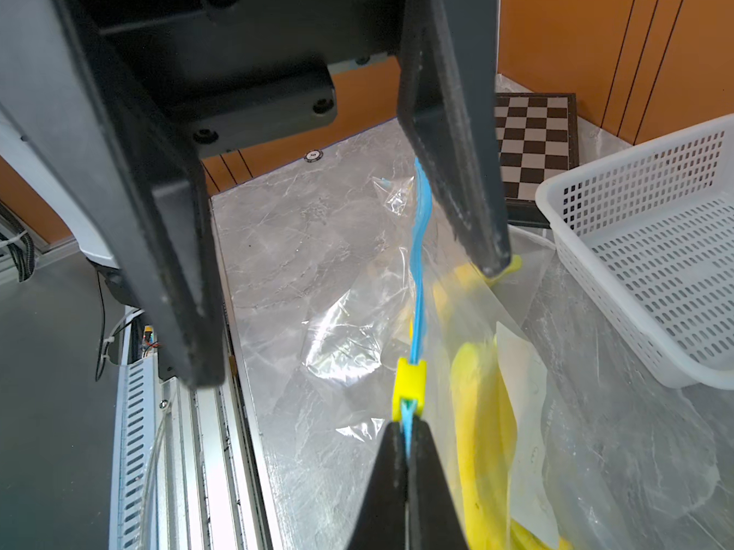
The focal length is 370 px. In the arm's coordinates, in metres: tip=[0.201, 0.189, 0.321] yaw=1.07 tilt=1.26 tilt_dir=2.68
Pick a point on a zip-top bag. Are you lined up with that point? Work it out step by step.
Zip-top bag: at (343, 349)
Where the gripper would land, going straight down: below the picture
Gap right in the picture ≈ -0.125 m
Gap up in the picture ≈ 0.204 m
Picture right, in the arm's axes = (cos(yaw), sin(yaw)) = (cos(1.07), sin(1.07)) = (0.480, 0.877)
Picture up, in the arm's axes = (-sin(yaw), cos(yaw)) = (-0.877, 0.480)
Move = gap right × picture right + gap up × picture up = -0.125 × (0.480, 0.877) + 0.204 × (-0.877, 0.480) = (-0.239, -0.012) m
Goal = tip + move = (0.201, 0.189) + (-0.239, -0.012) = (-0.038, 0.177) m
Distance to move = √((-0.239)² + (-0.012)²) = 0.239 m
Lined up (within 0.02 m)? 0.239 ≥ 0.02, so no
